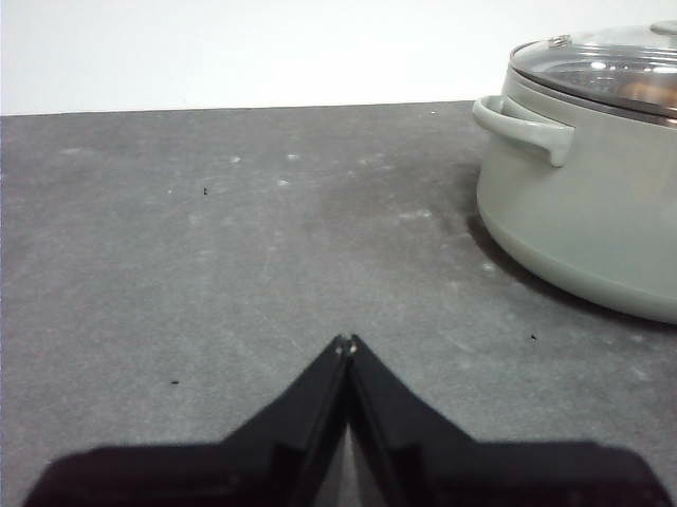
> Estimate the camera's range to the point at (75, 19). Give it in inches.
Looks like 24in.
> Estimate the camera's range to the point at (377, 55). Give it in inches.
Looks like 28in.
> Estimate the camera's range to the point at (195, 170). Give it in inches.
Looks like 20in.
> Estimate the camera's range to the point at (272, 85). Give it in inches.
Looks like 28in.
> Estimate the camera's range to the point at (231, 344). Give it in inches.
Looks like 12in.
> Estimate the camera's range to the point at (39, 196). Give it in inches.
Looks like 18in.
